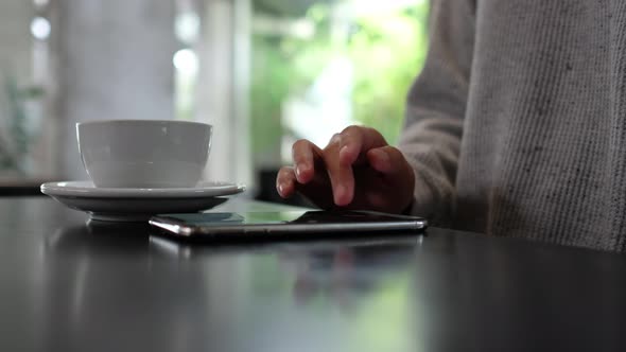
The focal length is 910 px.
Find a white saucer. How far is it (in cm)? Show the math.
Position in the image: (137, 198)
Edge pixels: (41, 192), (243, 190)
Size in pixels = √((243 - 41)² + (192 - 190)²) = 202 px
Real size ≈ 14.1 cm
Distance from the camera = focal length × real size / size in pixels = 910 × 14.1 / 202 = 63.5 cm
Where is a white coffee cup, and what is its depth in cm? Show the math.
Position in the image: (144, 152)
Edge pixels: (79, 150), (208, 153)
Size in pixels = √((208 - 79)² + (153 - 150)²) = 129 px
Real size ≈ 9.8 cm
Distance from the camera = focal length × real size / size in pixels = 910 × 9.8 / 129 = 69.1 cm
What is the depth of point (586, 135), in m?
0.824
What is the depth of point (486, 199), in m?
0.910
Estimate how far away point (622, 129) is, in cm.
75.2
